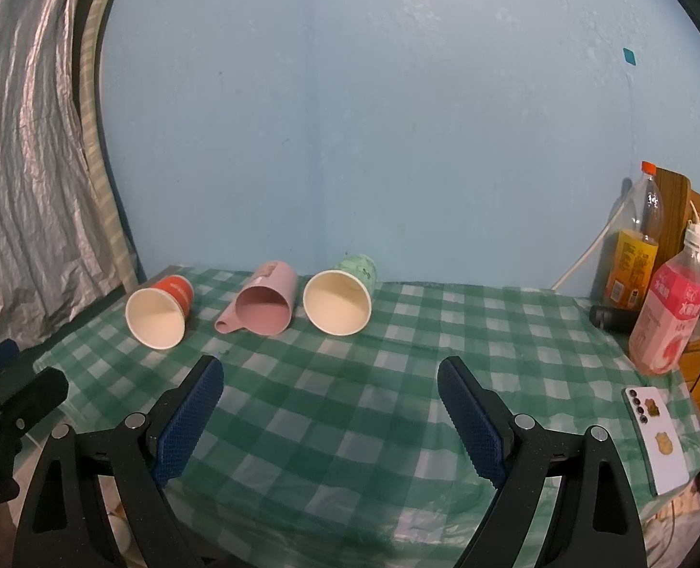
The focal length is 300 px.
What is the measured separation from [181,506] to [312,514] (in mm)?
107

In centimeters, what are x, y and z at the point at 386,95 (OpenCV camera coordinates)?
(5.7, -27.6, 37.2)

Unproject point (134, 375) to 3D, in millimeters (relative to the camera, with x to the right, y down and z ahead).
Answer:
(-263, 114, 283)

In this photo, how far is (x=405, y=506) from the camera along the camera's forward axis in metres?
0.173

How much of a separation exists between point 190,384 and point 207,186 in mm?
514

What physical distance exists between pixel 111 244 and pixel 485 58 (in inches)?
31.96

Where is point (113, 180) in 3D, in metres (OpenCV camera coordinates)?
(-0.585, -0.260, 0.535)

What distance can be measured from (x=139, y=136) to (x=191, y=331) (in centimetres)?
46.8

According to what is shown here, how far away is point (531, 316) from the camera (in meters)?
0.396

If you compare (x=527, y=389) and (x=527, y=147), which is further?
(x=527, y=147)

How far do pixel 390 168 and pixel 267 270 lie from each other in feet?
0.773

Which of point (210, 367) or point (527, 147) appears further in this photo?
point (527, 147)

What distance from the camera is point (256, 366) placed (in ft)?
1.043

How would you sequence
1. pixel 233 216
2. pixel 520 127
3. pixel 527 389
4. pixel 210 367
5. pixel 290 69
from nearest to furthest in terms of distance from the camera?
1. pixel 210 367
2. pixel 527 389
3. pixel 520 127
4. pixel 290 69
5. pixel 233 216

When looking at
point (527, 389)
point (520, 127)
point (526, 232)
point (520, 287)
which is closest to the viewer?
point (527, 389)

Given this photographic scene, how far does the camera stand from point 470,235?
1.459 feet

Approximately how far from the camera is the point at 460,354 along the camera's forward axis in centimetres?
33.3

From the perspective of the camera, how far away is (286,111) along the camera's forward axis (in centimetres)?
41.0

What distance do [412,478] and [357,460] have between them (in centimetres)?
4.9

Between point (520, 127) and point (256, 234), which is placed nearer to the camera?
point (520, 127)

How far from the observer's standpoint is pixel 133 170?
0.511 meters

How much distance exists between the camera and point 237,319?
0.368m

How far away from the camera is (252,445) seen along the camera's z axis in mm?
223
